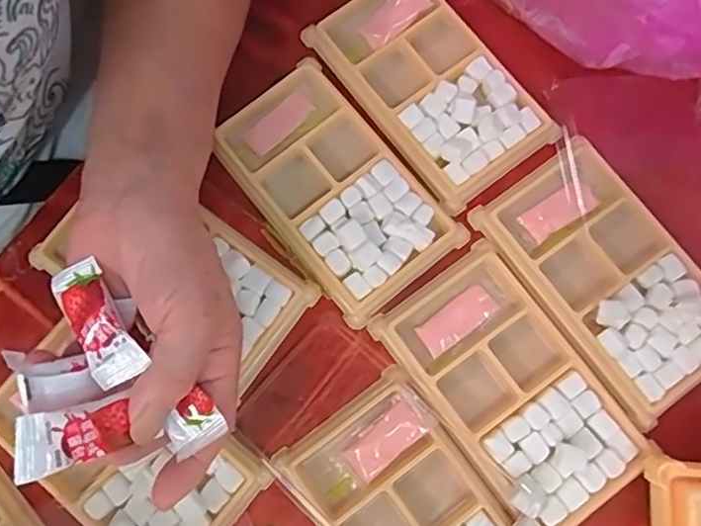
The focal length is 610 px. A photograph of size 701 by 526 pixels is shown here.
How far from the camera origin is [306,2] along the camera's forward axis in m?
0.37

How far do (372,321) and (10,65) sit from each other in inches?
7.91

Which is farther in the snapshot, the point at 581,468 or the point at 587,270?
the point at 587,270

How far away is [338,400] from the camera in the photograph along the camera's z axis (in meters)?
0.32

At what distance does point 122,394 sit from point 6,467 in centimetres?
10.4

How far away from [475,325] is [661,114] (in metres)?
0.16

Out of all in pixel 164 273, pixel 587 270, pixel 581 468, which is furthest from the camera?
pixel 587 270

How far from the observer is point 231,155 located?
335mm

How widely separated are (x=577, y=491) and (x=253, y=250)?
201mm

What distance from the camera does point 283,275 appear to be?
0.32 m

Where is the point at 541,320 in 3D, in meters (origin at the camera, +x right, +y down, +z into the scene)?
(0.098, 0.030, 0.321)

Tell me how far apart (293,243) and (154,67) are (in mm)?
111

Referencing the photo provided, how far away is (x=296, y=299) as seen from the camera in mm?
317

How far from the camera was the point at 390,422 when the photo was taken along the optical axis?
0.30m

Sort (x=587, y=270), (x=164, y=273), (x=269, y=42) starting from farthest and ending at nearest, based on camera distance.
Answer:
(x=269, y=42)
(x=587, y=270)
(x=164, y=273)

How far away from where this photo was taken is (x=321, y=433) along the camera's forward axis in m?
0.31

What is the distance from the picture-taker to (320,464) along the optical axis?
1.003ft

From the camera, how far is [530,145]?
0.34 m

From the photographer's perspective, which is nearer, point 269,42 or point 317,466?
point 317,466

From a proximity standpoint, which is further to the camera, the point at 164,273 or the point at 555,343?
the point at 555,343

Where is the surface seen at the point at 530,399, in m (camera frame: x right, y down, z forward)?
(0.089, 0.068, 0.309)

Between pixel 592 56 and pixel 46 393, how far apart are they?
31.3cm

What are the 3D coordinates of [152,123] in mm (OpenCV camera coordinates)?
(-89, -63, 274)
